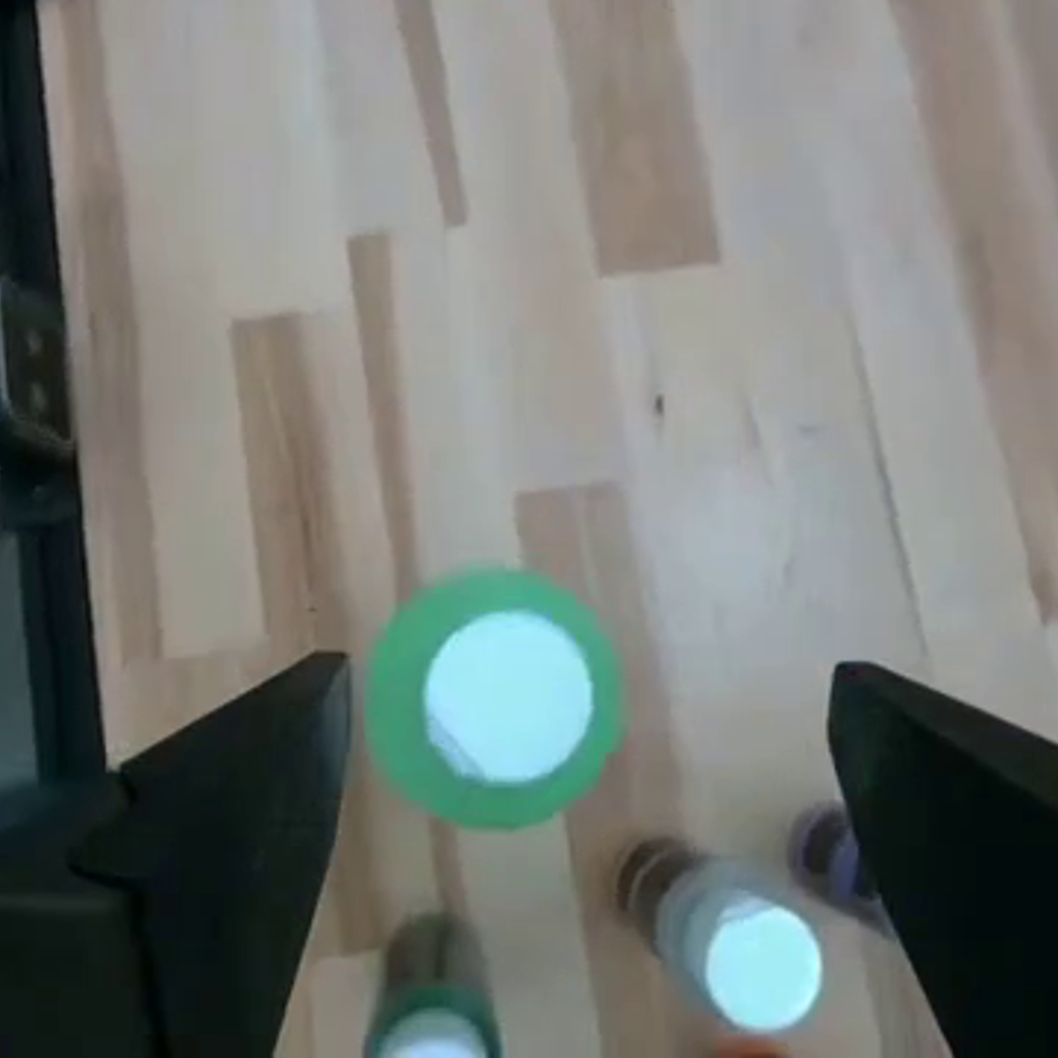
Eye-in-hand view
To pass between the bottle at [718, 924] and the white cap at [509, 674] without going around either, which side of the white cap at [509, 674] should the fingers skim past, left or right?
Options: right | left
right
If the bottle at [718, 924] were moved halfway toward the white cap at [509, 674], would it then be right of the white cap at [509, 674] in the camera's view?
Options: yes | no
yes
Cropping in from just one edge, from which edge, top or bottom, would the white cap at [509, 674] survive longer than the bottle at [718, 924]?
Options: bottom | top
bottom
